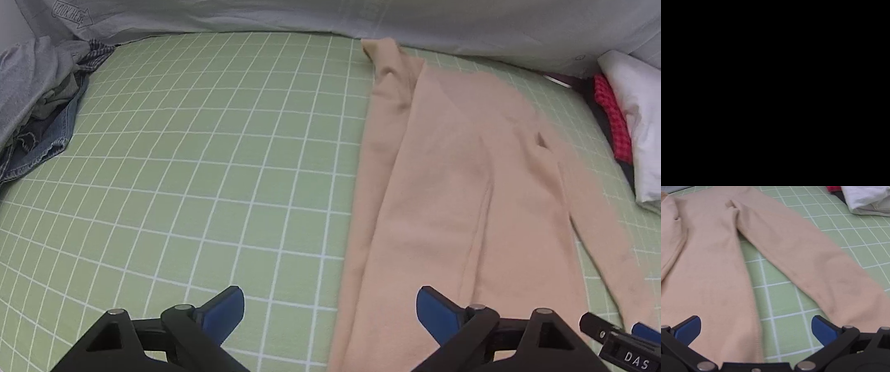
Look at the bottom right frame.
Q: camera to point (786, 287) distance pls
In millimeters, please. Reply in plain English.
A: The camera is separated from point (786, 287) by 227 millimeters.
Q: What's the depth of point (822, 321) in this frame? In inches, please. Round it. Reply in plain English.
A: In camera coordinates, point (822, 321) has a depth of 4 inches.
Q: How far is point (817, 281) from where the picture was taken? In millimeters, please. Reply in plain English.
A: Relative to the camera, point (817, 281) sits at a depth of 231 millimeters.
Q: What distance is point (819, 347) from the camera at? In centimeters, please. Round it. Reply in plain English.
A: The camera is separated from point (819, 347) by 18 centimeters.
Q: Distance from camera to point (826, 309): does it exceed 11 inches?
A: No
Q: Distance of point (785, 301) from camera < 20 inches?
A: Yes
